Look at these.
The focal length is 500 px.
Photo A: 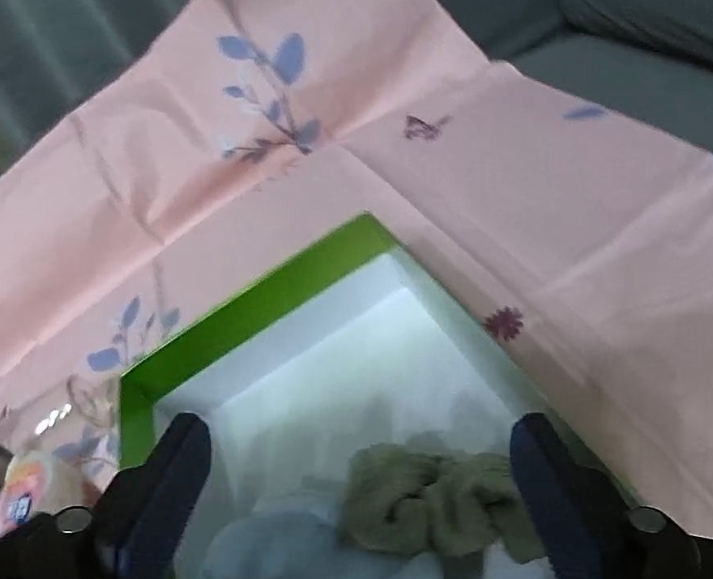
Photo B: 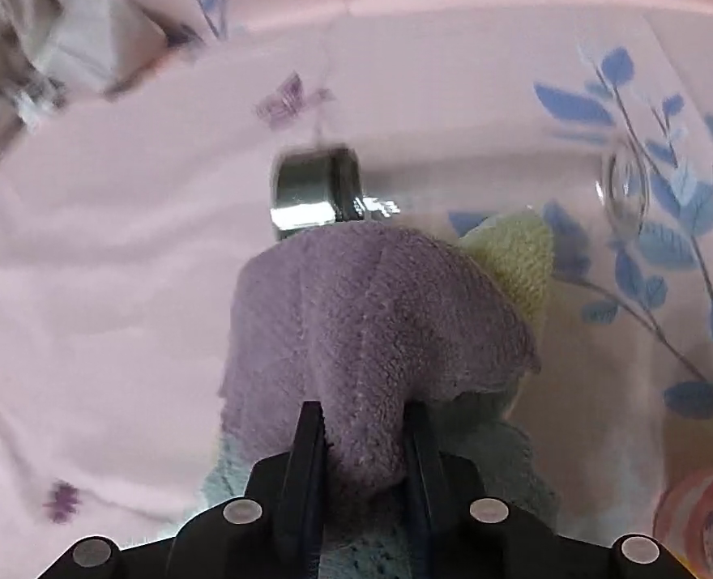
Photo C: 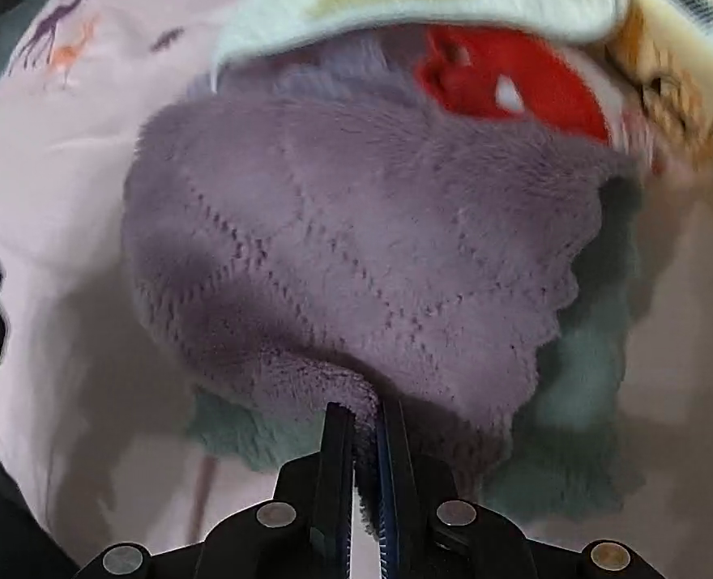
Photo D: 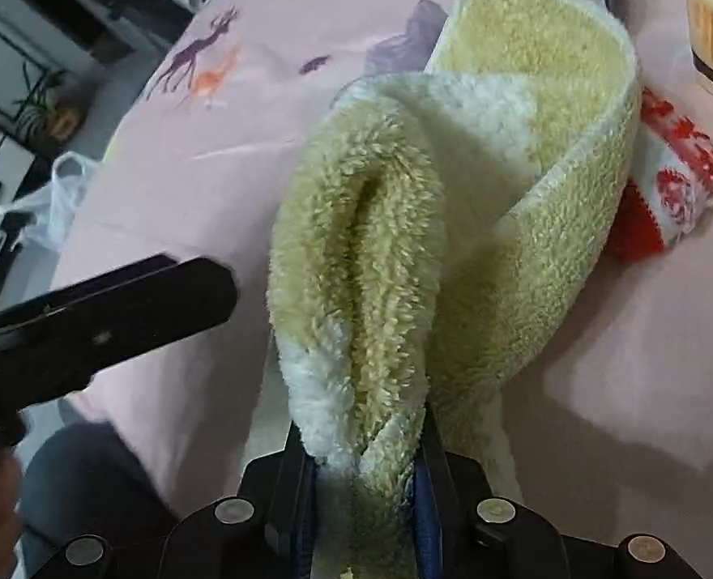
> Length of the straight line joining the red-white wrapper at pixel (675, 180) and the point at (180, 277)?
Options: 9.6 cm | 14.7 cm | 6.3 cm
14.7 cm
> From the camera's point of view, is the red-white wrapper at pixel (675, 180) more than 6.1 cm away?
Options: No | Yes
Yes
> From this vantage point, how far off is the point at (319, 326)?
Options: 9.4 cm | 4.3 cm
9.4 cm
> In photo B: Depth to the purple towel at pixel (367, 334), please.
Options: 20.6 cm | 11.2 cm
11.2 cm
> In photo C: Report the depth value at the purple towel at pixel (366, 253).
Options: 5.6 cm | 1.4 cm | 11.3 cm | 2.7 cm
11.3 cm
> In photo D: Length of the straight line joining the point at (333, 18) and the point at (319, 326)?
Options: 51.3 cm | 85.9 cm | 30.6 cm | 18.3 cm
30.6 cm
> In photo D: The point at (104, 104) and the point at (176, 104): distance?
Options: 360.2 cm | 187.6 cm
187.6 cm
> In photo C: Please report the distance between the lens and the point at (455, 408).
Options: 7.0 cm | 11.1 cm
11.1 cm
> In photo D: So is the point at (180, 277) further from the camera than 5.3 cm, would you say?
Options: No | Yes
Yes
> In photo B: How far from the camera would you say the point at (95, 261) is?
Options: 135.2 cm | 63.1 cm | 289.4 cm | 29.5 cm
29.5 cm
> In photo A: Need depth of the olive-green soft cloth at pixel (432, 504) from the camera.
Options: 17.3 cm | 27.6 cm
17.3 cm
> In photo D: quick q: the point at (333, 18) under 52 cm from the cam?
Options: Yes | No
Yes
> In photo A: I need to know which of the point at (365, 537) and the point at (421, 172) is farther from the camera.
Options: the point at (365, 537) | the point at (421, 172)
the point at (421, 172)
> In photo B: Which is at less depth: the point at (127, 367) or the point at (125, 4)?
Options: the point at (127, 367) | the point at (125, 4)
the point at (127, 367)
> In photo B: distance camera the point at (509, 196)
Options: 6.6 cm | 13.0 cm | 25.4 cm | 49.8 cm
25.4 cm
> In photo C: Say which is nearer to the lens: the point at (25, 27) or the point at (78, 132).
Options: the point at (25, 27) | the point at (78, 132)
the point at (78, 132)
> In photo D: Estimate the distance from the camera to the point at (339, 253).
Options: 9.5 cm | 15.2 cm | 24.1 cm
9.5 cm
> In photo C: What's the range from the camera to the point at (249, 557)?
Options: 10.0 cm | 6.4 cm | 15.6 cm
6.4 cm
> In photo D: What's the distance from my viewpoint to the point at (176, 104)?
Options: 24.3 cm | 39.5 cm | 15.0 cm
39.5 cm
